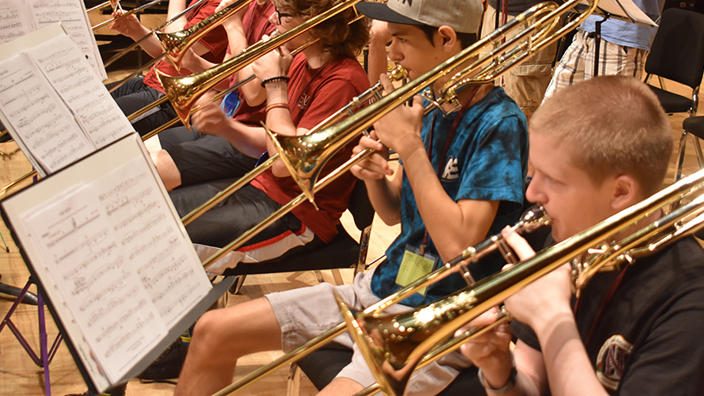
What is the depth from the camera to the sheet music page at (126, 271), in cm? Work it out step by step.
Edge pixels: (68, 187), (151, 354)
True size across the line of sight ≈ 28.1 cm
Size in pixels = sqrt((151 - 68)^2 + (354 - 187)^2) = 186 px
Focal length ≈ 660 px
Depth = focal length * true size / size in pixels = 660 * 28.1 / 186 = 99.7 cm
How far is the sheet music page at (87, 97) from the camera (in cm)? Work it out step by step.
Edge pixels: (46, 41), (117, 138)
True size across the line of sight ≈ 26.7 cm
Size in pixels = sqrt((117 - 46)^2 + (138 - 41)^2) = 120 px
Depth = focal length * true size / size in pixels = 660 * 26.7 / 120 = 146.8 cm
